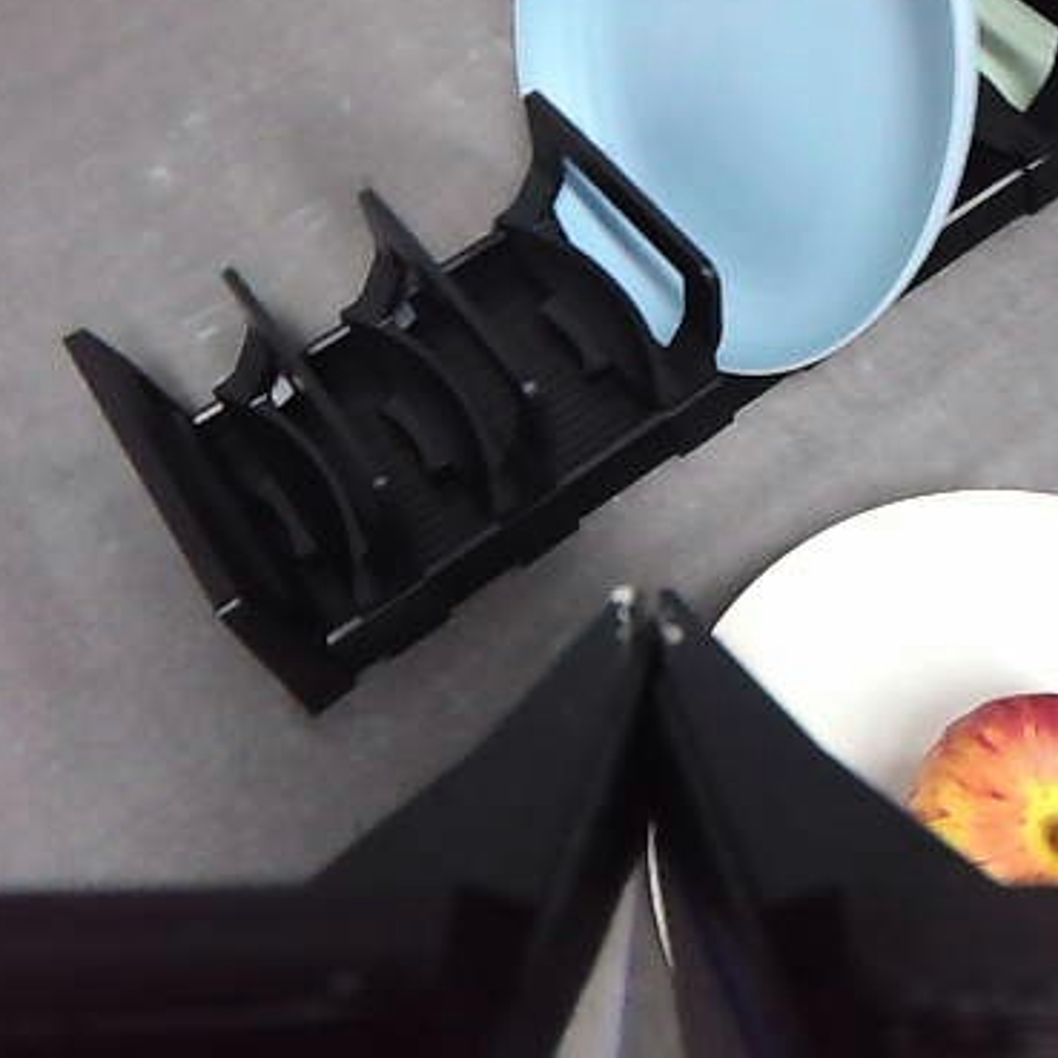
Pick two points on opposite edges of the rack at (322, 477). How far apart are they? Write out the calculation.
Physical span ≈ 17.2 cm
Edge pixels: (172, 535), (687, 240)
Span in the image = √((687 − 172)² + (535 − 240)²) = 594 px
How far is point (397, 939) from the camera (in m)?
0.054
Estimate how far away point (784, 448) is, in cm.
44.6
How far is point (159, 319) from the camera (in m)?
0.505
